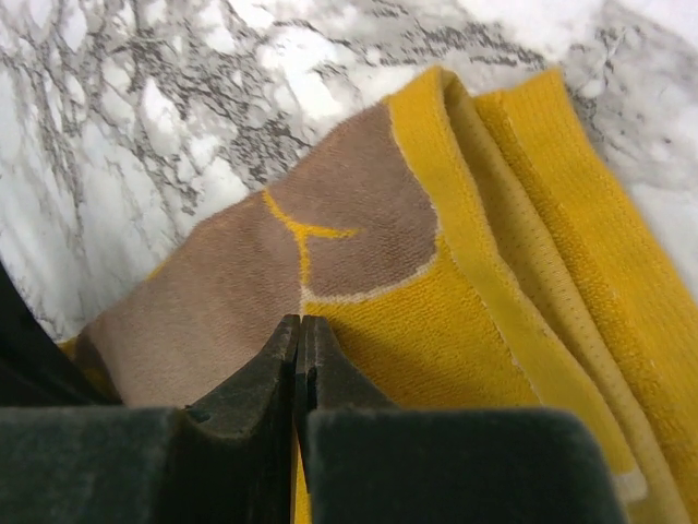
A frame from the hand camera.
how much further is the point at <45, 170> than the point at <588, 99> from the cam
Reply in plain English.

It's 14.0 cm farther away.

What is the true 3D distance from the point at <356, 139> to the point at <45, 170>? Reply in plain English.

They're about 22.1 cm apart.

Tell me how far into the scene the point at <472, 319> sits, measured from the camera. Reply in plain English.

Roughly 12.6 cm from the viewpoint.

Pick the nearer of the point at <223, 42> and the point at <482, 105>. Reply in plain English.

Looks like the point at <482, 105>.

Which is at less depth: the point at <69, 497> or the point at <356, 139>? Reply in plain English.

The nearer one is the point at <69, 497>.

Report the point-to-point distance between the point at <69, 497> and the point at <472, 319>. Reply in plain English.

10.9 cm

The point at <588, 99> and the point at <223, 42>: distance? Reply in plain English.

Best guess: 13.8 cm.

